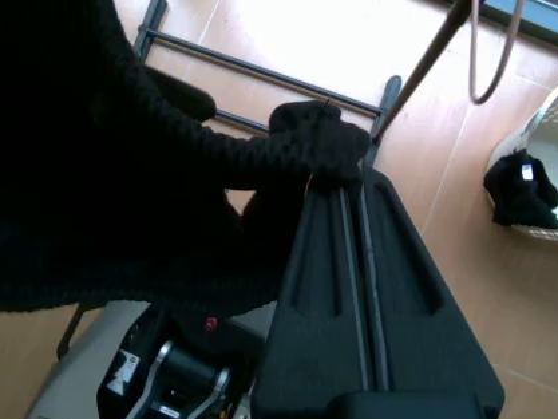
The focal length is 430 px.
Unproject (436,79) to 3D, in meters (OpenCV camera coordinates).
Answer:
(0.467, -0.383, 1.234)

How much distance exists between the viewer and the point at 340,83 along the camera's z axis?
1243 millimetres

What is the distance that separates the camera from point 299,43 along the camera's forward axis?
1.256 m

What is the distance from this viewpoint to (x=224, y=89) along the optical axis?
126.5 cm

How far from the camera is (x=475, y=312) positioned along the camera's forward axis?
1204 mm

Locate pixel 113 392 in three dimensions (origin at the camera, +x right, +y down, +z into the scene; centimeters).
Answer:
(-37.8, 42.1, 103.6)

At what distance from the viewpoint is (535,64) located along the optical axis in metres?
1.228

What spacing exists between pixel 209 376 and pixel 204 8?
1011 millimetres

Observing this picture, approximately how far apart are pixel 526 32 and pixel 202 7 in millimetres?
969

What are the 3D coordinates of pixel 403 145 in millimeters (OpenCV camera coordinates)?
(363, -186, 1230)

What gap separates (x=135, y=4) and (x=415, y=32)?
82.7cm

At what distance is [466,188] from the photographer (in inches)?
47.83

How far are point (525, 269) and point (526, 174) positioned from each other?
1.473 feet

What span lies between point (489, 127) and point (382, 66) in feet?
1.195

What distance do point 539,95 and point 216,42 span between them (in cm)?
97.5

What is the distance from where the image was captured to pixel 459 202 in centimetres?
121.4

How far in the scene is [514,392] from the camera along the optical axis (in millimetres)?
1188

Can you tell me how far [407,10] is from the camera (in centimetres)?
124.6
